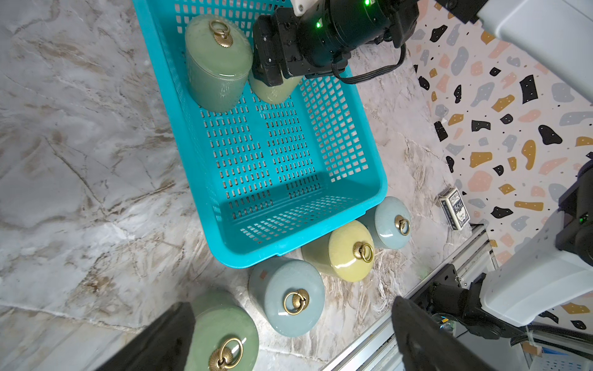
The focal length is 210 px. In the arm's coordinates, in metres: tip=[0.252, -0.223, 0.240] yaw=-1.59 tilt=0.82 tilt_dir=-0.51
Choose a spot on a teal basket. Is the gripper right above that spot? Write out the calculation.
Teal basket: at (285, 172)
Where the gripper would land: (221, 266)
Gap right in the image ≈ 0.093 m
Gap up in the image ≈ 0.141 m
Image right, in the arm's axes = (cos(yaw), sin(yaw)) = (cos(-1.59), sin(-1.59)) = (-0.019, -1.000)
Image up, in the arm's axes = (-sin(yaw), cos(yaw)) = (1.000, -0.019)
Move = gap right · image right + gap up · image up = 0.093 · (-0.019, -1.000) + 0.141 · (1.000, -0.019) = (0.139, -0.096) m
Target = tip + move = (0.252, -0.223) + (0.139, -0.096) = (0.391, -0.319) m
Distance to move = √(0.139² + (-0.096)²) = 0.169 m
Lined up (within 0.02 m)? 0.169 ≥ 0.02, so no
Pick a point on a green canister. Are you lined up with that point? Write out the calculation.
Green canister: at (225, 340)
Where the gripper would land: (221, 266)
Gap right in the image ≈ -0.005 m
Gap up in the image ≈ -0.056 m
Image right, in the arm's axes = (cos(yaw), sin(yaw)) = (cos(-1.59), sin(-1.59)) = (-0.019, -1.000)
Image up, in the arm's axes = (-sin(yaw), cos(yaw)) = (1.000, -0.019)
Move = gap right · image right + gap up · image up = -0.005 · (-0.019, -1.000) + (-0.056) · (1.000, -0.019) = (-0.056, 0.006) m
Target = tip + move = (0.252, -0.223) + (-0.056, 0.006) = (0.196, -0.217) m
Distance to move = √((-0.056)² + 0.006²) = 0.056 m
Lined up (within 0.02 m)? 0.056 ≥ 0.02, so no
